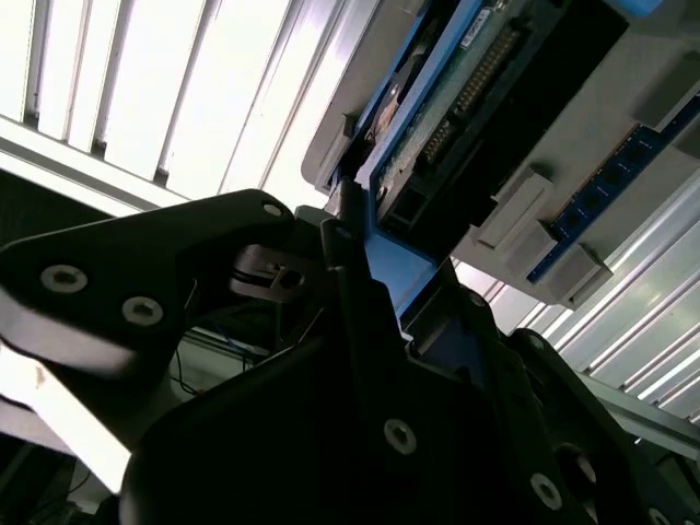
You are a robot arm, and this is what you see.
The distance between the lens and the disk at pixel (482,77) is 9.8 centimeters.
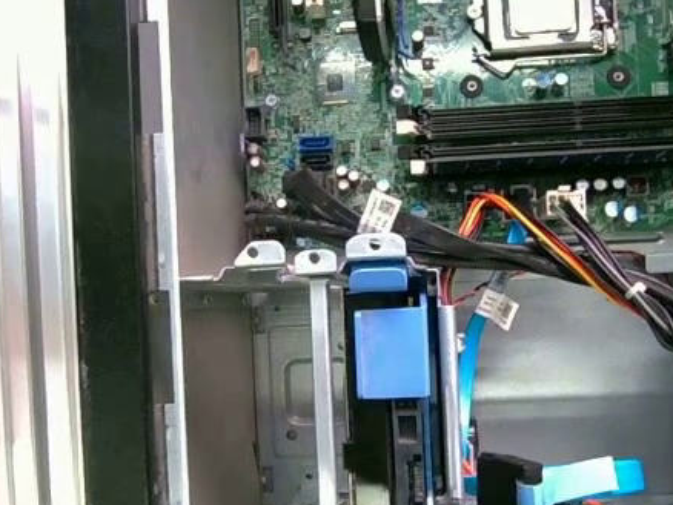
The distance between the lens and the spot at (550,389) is 31.6 centimeters.
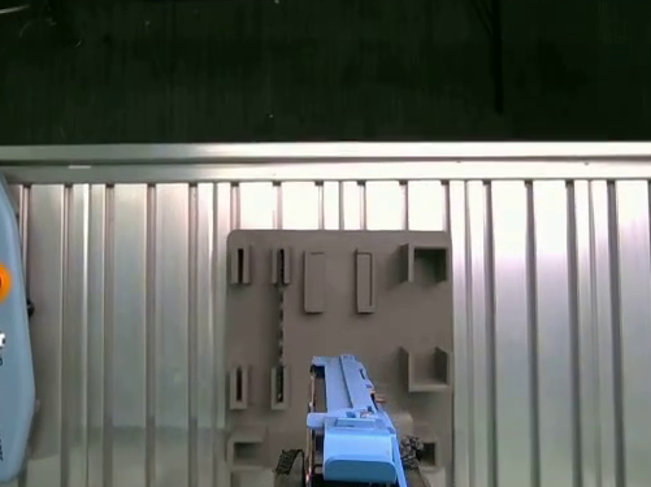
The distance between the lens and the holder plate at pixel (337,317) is 46.7 centimeters.
